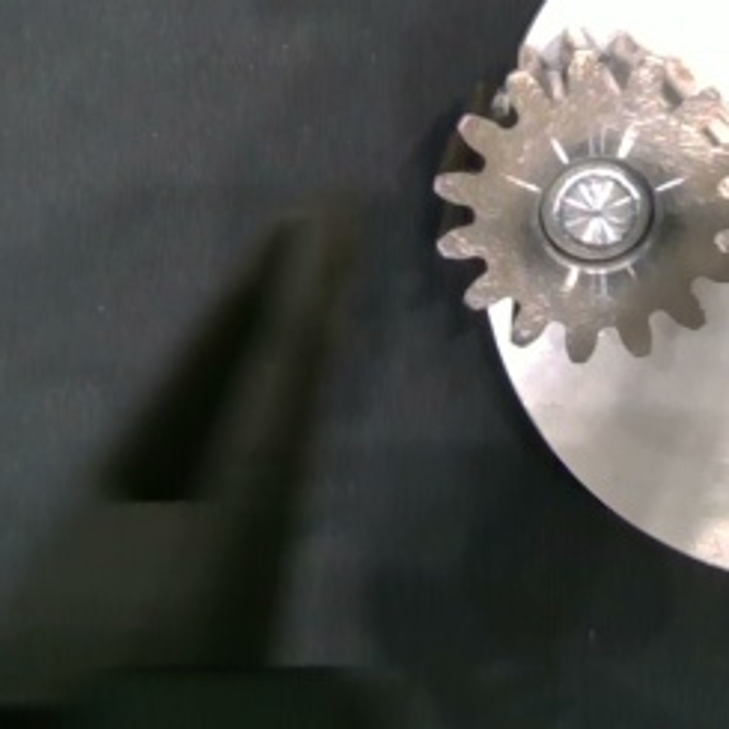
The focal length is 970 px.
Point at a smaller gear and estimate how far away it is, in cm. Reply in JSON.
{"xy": [602, 197], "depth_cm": 13.1}
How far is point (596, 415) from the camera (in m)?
0.17
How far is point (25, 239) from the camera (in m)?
0.16
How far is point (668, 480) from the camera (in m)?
0.17
